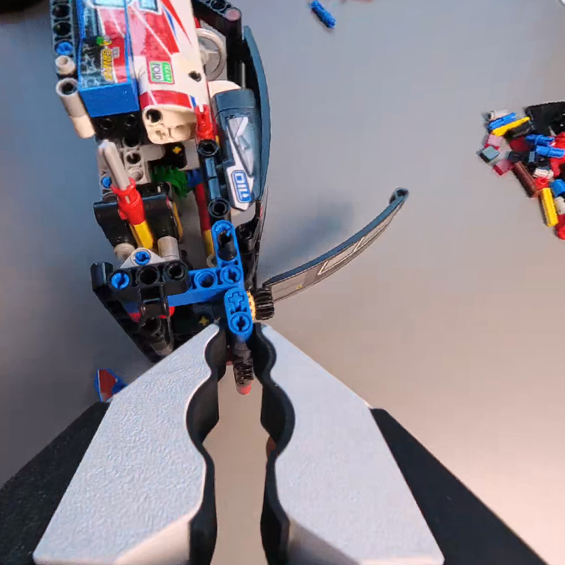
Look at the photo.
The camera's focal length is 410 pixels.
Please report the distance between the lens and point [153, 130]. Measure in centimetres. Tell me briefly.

The z-distance from the camera to point [153, 130] is 15.2 cm.

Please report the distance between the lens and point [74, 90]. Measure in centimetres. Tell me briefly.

The z-distance from the camera to point [74, 90] is 14.5 cm.

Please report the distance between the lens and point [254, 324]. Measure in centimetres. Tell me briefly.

The z-distance from the camera to point [254, 324] is 13.4 cm.

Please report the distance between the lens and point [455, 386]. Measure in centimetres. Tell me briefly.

The z-distance from the camera to point [455, 386] is 22.5 cm.

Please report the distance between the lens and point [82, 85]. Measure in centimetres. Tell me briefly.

The z-distance from the camera to point [82, 85] is 14.4 cm.

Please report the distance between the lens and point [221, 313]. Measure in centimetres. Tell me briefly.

The z-distance from the camera to point [221, 313] is 14.8 cm.

